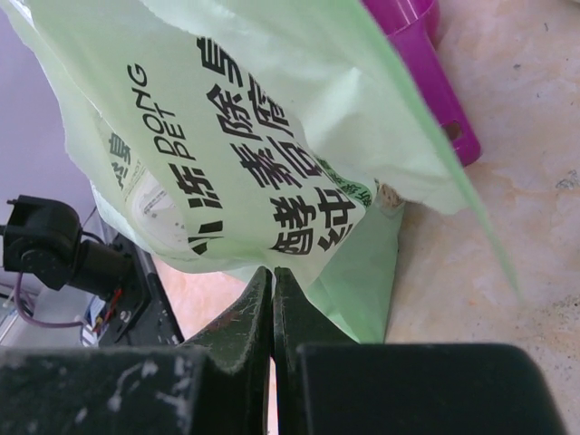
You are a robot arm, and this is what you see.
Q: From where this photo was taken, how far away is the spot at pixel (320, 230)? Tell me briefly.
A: Around 16.7 cm.
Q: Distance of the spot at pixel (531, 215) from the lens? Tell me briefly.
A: It's roughly 20.9 cm from the lens.
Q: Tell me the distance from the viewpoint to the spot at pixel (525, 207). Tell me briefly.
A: About 21.3 cm.
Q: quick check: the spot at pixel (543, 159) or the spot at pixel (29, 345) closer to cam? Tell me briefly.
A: It's the spot at pixel (543, 159).
